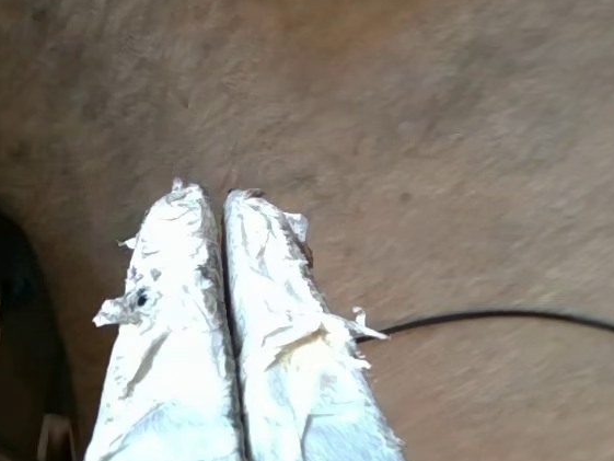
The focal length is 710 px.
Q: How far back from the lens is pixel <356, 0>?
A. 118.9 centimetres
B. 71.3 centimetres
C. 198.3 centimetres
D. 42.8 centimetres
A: D.
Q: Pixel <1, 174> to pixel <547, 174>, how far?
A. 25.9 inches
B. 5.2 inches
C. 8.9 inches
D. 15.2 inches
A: D.
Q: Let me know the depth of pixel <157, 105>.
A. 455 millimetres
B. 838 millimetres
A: A.
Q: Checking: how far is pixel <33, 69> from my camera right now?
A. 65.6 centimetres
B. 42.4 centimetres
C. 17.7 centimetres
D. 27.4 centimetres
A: B.
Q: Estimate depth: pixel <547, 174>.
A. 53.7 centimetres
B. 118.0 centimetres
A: A.
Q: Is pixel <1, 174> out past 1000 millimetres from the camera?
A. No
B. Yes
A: A.
